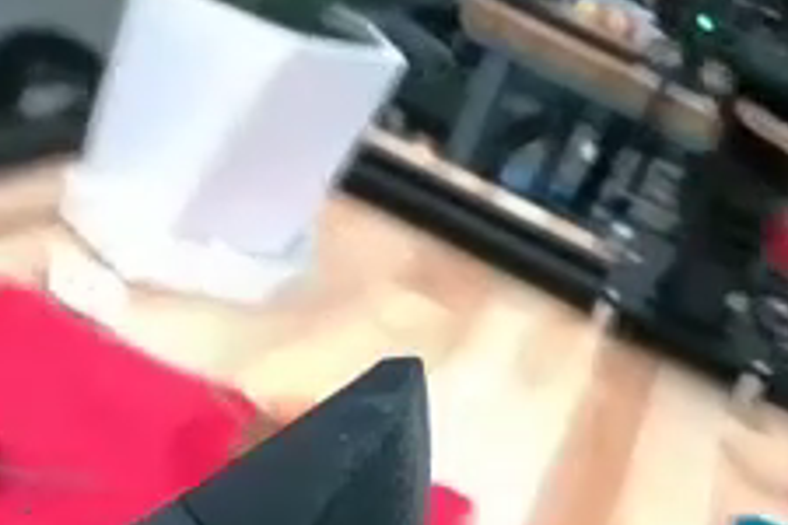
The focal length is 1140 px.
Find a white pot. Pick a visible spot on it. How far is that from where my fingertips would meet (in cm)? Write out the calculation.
Where the fingertips would meet: pixel (652, 401), depth ≈ 11.0 cm
White pot: pixel (236, 106), depth ≈ 52.1 cm
Forward = object depth - fingertip depth = 52.1 - 11.0 = 41.1 cm
Right of the fingertips ≈ -15.3 cm
Down from the fingertips ≈ -6.3 cm
Distance = sqrt(forward^2 + right^2 + down^2) = sqrt(41.1^2 + (-15.3)^2 + (-6.3)^2) = 44.3 cm
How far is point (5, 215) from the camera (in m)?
0.55
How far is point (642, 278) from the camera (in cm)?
80.6
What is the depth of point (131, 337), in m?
0.50
